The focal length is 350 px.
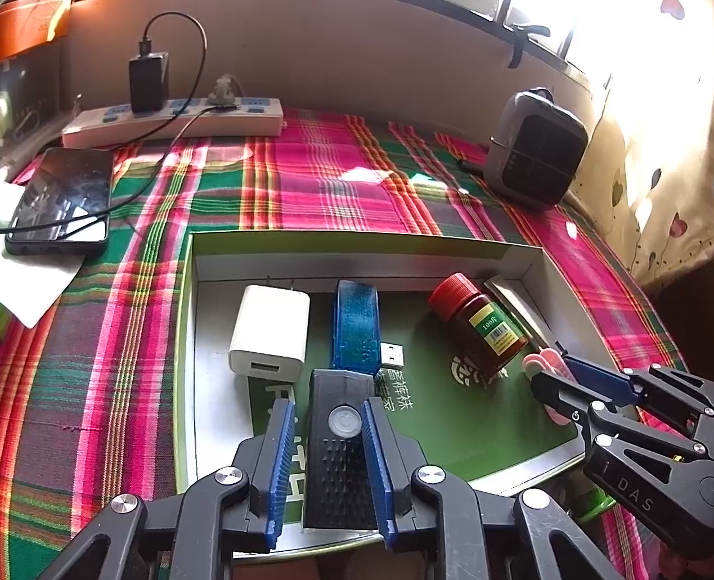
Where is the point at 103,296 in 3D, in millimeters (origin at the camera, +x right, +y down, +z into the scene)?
(-141, 1, 156)

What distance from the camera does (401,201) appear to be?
0.30 m

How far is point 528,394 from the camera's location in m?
0.18

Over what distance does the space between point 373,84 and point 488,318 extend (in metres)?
0.43

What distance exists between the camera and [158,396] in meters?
0.13

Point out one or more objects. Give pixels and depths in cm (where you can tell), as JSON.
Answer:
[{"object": "red-capped brown bottle", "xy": [480, 319], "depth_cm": 17.5}, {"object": "phone", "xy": [62, 201], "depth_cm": 17.4}, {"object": "white charger", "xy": [269, 331], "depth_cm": 14.6}, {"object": "shallow green-bottomed box", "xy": [191, 286]}, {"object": "round button", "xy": [345, 422], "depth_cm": 12.4}, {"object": "white power strip", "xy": [201, 126], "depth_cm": 30.9}]

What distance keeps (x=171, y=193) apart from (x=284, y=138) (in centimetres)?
15.7

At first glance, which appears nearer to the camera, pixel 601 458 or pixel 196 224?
pixel 601 458

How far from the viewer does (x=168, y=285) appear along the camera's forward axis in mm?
174

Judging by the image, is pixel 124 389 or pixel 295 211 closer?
pixel 124 389

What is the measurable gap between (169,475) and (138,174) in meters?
0.26

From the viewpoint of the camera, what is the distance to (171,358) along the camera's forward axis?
147 mm

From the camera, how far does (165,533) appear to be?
0.05 m

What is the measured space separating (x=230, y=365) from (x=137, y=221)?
141 millimetres

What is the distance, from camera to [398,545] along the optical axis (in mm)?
61

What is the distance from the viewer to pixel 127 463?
10.7 cm

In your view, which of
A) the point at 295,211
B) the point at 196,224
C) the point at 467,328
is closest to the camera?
the point at 467,328

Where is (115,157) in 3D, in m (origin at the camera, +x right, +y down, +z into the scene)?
(-0.232, -0.137, 0.263)
